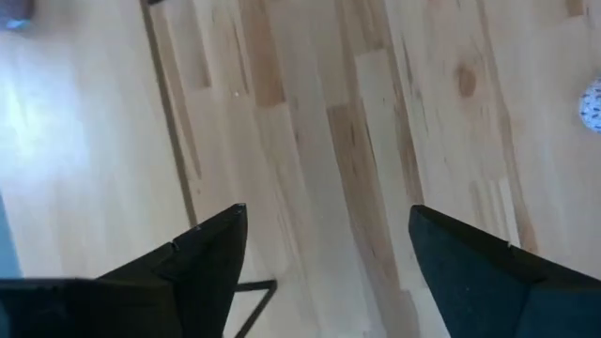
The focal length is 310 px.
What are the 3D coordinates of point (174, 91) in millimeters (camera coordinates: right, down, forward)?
(-169, -106, 401)

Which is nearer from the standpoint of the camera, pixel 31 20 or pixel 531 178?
pixel 31 20

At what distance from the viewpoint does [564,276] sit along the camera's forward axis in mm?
61

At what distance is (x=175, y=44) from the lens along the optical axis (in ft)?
1.294

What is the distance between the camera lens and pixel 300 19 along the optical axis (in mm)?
356

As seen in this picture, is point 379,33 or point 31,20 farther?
point 379,33

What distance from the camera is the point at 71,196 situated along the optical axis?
0.273m

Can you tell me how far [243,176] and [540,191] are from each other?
1.097 ft

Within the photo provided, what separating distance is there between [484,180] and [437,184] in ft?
0.158

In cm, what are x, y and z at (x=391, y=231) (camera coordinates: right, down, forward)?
(10.4, 7.0, 35.6)

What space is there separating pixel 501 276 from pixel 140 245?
0.272 metres

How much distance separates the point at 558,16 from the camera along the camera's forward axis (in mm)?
299

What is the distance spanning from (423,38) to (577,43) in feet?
0.474

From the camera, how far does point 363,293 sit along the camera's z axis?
37.1cm

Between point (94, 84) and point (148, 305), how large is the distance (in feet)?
0.893

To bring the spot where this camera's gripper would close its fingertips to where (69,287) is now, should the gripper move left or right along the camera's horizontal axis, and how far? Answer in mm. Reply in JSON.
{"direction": "left", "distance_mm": 38}

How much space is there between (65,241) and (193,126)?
19.0 cm

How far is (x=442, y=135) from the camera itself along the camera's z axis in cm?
33.3

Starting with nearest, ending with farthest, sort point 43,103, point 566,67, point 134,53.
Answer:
1. point 134,53
2. point 43,103
3. point 566,67

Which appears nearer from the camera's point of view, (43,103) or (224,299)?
(224,299)

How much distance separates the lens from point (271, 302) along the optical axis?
39.9cm

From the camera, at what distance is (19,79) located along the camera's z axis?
0.273m

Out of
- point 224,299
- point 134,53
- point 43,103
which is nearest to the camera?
point 224,299

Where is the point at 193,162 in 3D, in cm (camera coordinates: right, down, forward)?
(-14.4, -1.2, 40.5)

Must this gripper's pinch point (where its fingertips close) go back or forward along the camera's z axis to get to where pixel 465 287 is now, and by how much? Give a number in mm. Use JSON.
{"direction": "back", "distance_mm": 33}

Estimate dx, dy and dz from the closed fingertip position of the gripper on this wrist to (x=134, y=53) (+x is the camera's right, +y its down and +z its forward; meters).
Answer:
(-0.146, -0.115, 0.135)

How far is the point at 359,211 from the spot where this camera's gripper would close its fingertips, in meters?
0.261
